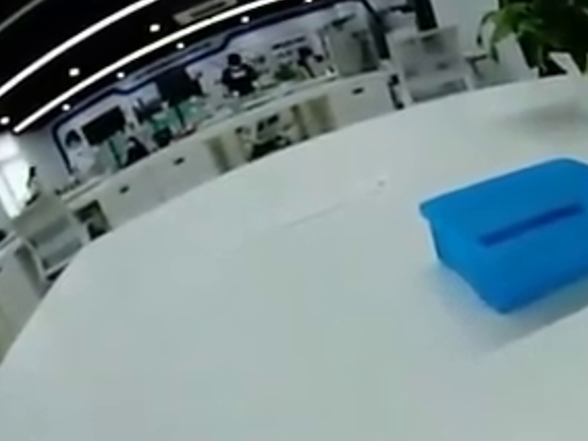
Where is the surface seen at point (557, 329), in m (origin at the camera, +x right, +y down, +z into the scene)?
(0.170, 0.062, 0.240)

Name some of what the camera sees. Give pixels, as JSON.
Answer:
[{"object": "container", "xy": [532, 229]}]

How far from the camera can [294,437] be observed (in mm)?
243

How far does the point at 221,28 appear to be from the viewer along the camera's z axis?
5.11 m

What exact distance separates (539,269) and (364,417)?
157 millimetres

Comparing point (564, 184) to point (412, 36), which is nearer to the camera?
point (564, 184)

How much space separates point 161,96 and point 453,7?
134.24 inches

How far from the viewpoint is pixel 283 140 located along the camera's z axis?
4.74 m

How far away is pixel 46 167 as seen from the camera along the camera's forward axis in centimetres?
491.9

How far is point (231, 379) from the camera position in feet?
1.05

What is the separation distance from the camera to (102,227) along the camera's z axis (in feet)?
9.35

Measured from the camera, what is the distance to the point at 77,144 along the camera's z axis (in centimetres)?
502.4

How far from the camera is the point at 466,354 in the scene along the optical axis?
0.25 meters

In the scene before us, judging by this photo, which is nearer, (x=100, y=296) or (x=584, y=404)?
(x=584, y=404)

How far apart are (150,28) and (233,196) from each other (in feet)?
16.56

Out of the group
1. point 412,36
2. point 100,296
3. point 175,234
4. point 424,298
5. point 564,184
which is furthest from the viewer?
point 412,36

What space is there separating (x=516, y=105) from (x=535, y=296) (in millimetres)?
733

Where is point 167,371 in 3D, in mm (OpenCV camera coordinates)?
(-117, 130, 368)
